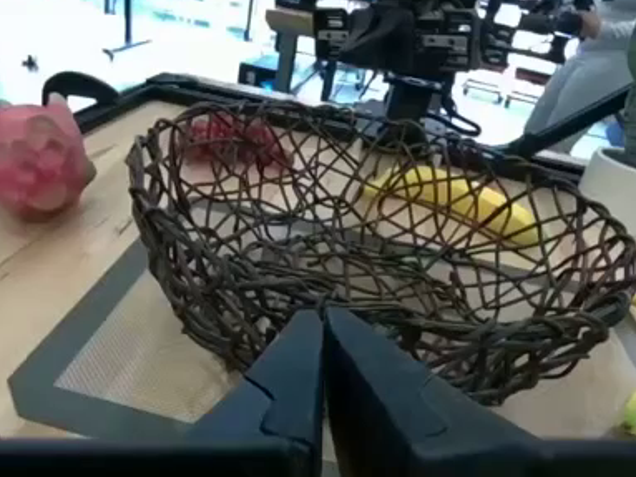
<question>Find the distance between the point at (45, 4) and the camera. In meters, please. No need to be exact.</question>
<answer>3.9 m.</answer>
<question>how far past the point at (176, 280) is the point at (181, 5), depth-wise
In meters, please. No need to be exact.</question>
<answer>3.1 m.</answer>
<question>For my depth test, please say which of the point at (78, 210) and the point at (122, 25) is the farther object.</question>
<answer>The point at (122, 25).</answer>
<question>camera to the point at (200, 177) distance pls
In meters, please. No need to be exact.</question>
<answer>0.6 m.</answer>
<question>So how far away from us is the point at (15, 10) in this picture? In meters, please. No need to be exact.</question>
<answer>3.9 m.</answer>
